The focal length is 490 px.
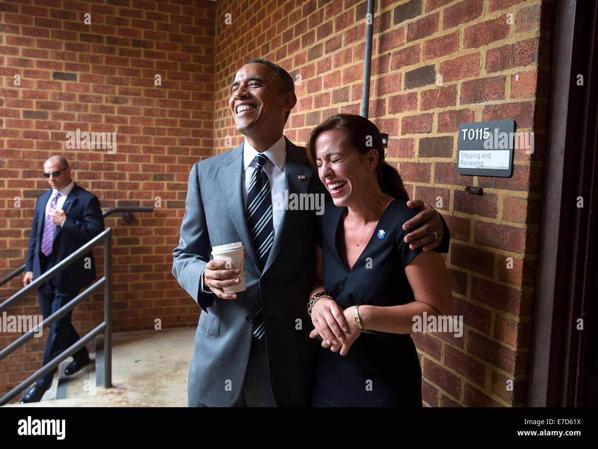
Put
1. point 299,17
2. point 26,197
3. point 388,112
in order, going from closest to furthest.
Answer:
1. point 388,112
2. point 299,17
3. point 26,197

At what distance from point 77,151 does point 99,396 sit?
236 cm

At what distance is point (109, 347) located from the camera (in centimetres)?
339

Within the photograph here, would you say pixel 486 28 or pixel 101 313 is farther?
pixel 101 313

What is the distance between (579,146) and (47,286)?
393cm

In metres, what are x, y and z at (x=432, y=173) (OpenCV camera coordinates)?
(0.48, -0.18, 1.74)

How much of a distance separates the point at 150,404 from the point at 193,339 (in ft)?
4.63

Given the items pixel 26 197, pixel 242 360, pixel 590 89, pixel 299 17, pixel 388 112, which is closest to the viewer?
pixel 590 89

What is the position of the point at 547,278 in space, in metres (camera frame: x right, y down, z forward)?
(0.69, 0.15, 1.35)

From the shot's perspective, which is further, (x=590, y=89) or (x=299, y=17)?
(x=299, y=17)

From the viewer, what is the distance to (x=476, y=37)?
60.4 inches

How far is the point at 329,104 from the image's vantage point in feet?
8.56

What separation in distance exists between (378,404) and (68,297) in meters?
3.34

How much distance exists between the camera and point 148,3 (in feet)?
15.3

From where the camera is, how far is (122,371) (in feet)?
12.5

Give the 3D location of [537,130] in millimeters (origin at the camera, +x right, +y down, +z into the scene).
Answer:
(654, -257, 1341)

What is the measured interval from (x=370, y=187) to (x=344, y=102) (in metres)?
1.14

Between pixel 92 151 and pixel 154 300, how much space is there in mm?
1562

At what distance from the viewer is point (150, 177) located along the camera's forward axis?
15.8 feet

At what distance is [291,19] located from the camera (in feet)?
10.1

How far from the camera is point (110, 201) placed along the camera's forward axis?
15.4 ft

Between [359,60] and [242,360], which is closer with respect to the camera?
[242,360]

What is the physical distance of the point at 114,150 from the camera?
4.68m
